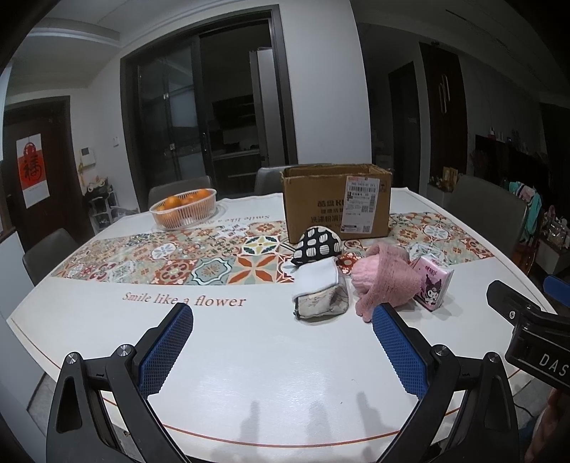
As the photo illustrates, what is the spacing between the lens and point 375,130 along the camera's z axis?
3.23 m

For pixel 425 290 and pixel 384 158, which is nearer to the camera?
pixel 425 290

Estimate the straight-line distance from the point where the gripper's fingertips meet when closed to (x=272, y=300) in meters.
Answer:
0.21

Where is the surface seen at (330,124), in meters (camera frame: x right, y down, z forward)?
(0.353, -0.873, 1.430)

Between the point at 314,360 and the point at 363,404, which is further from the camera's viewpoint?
the point at 314,360

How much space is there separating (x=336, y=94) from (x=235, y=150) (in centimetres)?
256.4

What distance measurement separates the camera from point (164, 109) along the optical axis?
149.0 cm

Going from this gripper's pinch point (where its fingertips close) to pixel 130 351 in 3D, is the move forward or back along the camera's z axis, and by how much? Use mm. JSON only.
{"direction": "back", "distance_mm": 69}

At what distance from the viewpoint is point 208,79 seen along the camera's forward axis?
2787 mm

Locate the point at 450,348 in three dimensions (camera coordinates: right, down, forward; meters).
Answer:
(0.216, 0.136, 0.195)

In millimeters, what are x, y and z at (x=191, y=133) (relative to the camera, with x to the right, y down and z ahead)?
(-779, -938, 1605)

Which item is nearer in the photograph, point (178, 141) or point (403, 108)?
point (178, 141)

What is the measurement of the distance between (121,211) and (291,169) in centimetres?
194.3

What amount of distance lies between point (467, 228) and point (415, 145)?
9.084ft

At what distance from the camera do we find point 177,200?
2.311ft

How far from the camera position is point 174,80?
136.0 centimetres

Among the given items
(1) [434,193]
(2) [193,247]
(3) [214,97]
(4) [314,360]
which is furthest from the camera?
(3) [214,97]

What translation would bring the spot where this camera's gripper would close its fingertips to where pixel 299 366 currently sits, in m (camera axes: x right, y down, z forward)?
(0.020, 0.108, 0.093)

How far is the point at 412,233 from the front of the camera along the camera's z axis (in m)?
0.48

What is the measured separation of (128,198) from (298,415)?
2310mm

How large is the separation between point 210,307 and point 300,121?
151.2 centimetres

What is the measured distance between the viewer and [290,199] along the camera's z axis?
0.44 meters

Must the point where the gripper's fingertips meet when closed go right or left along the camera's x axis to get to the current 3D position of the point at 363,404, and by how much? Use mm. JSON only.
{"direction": "right", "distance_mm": 83}

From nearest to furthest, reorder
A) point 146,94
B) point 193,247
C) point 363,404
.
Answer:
point 363,404, point 193,247, point 146,94

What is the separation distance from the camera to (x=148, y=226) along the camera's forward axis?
0.74 m

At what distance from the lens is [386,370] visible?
19.8 cm

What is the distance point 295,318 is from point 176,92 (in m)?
2.04
